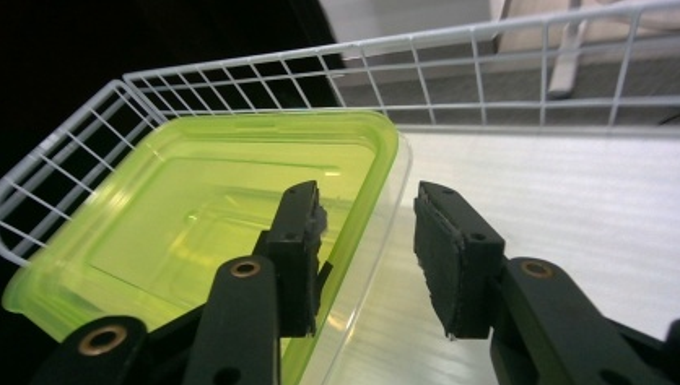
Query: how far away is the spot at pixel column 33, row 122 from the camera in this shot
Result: The spot at pixel column 33, row 122 sits about 0.929 meters away.
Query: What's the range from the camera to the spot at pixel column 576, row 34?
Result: I'd estimate 1.333 meters.
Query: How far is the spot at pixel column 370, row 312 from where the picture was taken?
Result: It's about 0.134 meters away.
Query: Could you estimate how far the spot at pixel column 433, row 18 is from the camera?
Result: 1.604 meters or so.
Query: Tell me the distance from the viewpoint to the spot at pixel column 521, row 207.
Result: Roughly 0.137 meters.
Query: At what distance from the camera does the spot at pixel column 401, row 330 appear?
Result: The camera is 0.126 meters from the spot at pixel column 401, row 330.
